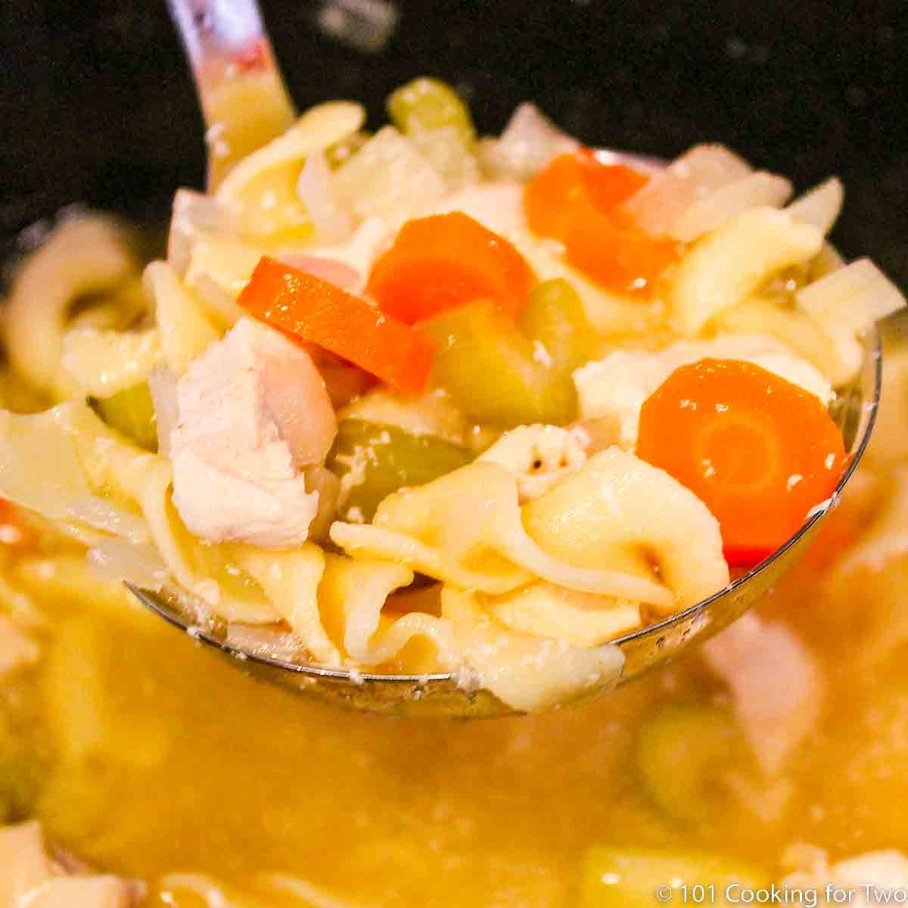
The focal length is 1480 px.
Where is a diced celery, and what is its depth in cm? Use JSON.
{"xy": [498, 369], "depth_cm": 17.1}
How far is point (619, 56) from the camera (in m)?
0.236
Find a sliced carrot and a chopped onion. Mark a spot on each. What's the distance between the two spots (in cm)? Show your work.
Sliced carrot: pixel (743, 450), depth ~ 16.5 cm
Chopped onion: pixel (730, 203), depth ~ 19.6 cm
Offset in the image plane ~ 3.3 cm
Depth offset = 19.6 - 16.5 = 3.1 cm
Total distance = sqrt(offset in the image plane**2 + depth offset**2) = sqrt(3.3**2 + 3.1**2) = 4.5 cm
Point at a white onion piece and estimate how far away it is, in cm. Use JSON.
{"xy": [684, 185], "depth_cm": 20.2}
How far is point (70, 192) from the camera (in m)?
0.237
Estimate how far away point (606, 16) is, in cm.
23.3
